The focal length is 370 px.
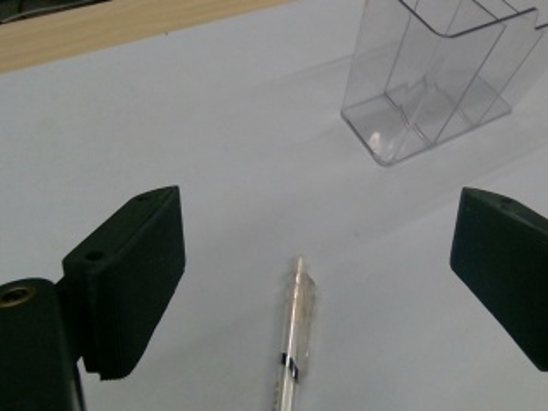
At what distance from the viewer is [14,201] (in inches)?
9.33

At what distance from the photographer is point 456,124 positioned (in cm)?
24.4

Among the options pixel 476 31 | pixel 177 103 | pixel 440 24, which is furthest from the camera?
pixel 177 103

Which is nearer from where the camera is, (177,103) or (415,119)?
(415,119)

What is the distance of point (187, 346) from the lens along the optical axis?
0.194 meters

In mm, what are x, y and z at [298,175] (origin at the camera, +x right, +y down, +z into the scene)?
(17, -20, 247)

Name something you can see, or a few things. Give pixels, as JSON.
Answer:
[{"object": "clear pen", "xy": [297, 341]}, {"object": "clear plastic organiser", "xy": [446, 72]}]

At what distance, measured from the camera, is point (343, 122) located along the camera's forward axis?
271mm

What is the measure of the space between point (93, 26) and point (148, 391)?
0.321 meters

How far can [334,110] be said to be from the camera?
27.6 cm

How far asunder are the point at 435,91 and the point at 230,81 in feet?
0.520

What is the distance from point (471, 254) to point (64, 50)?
0.367m

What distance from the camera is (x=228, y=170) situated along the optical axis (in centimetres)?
24.9

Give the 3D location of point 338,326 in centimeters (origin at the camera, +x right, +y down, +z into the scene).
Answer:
(3.5, 6.5, 19.8)

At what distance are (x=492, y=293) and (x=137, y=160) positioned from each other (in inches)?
8.88

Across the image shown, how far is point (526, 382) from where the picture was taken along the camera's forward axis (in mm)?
182

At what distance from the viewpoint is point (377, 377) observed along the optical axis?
0.608 ft

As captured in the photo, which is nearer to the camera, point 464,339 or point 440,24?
point 464,339
